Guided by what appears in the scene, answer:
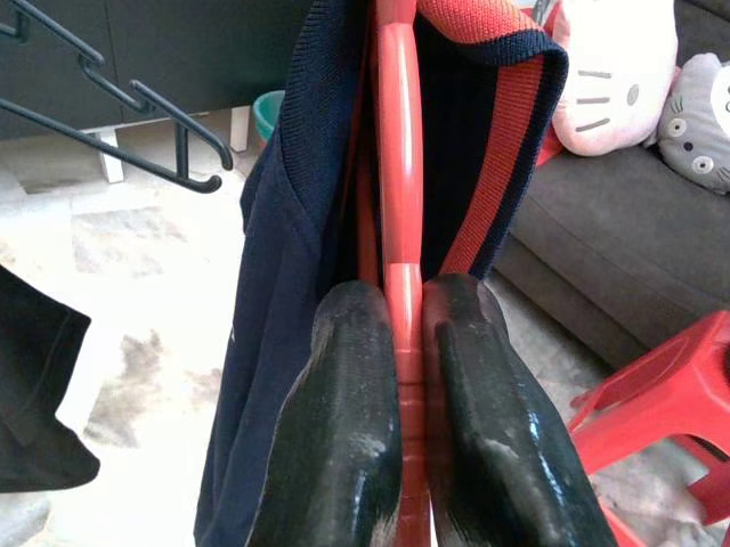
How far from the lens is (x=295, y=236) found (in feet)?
0.406

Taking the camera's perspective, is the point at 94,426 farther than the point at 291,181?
Yes

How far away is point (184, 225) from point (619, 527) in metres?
1.146

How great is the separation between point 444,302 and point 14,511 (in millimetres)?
915

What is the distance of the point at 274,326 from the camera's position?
0.462 ft

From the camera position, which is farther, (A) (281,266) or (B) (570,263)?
(B) (570,263)

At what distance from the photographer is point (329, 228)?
0.127 metres

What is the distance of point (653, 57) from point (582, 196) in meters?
0.318

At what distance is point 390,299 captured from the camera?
0.089 meters

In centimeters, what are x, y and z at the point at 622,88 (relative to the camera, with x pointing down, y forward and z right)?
(-38.8, 96.2, 53.1)

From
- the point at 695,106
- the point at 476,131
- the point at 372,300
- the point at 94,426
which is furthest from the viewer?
the point at 695,106

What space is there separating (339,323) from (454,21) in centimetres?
6.8

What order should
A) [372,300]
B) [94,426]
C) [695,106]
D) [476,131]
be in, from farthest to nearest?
[695,106] > [94,426] > [476,131] > [372,300]

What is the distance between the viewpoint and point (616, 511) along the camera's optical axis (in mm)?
943

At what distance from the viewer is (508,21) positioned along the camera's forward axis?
91mm

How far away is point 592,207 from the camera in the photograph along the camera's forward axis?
1.017 metres

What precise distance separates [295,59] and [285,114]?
13 mm

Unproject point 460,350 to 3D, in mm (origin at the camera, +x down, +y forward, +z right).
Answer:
(12, 68, 13)

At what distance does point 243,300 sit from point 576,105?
978mm

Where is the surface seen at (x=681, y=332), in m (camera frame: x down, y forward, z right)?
(0.117, 0.888, 0.606)

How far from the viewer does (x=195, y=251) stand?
1136 mm

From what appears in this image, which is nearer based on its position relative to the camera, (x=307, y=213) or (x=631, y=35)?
(x=307, y=213)

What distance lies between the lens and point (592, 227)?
3.346 feet
